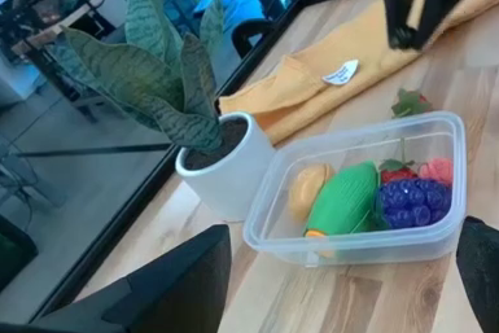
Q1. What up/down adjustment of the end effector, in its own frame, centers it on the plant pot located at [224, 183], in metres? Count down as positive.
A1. 0.098

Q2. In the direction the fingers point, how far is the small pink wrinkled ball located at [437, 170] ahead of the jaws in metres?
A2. 0.215

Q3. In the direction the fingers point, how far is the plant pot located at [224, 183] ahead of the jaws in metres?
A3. 0.283

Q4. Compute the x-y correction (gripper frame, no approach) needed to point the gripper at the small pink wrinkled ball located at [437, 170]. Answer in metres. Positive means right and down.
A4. 0.096, 0.059

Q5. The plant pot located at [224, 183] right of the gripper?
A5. No

